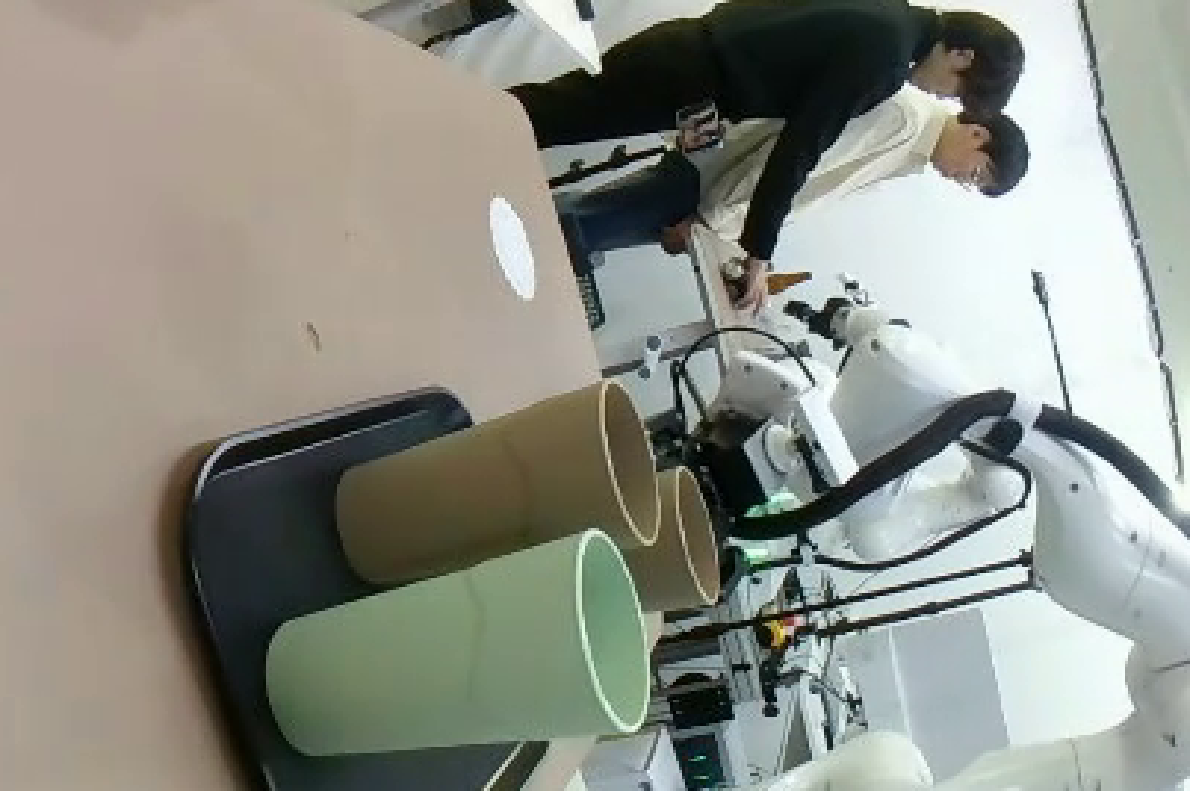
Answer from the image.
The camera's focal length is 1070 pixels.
What's the distance to the mint cup from the camera position? Reply in plain English.

The depth is 16.2 in.

How wide do my fingers need to spread to hold the mint cup? Reply in plain English.

Looks like 2.8 in.

Actual length of the mint cup, please. Reply in plain English.

6.5 in or so.

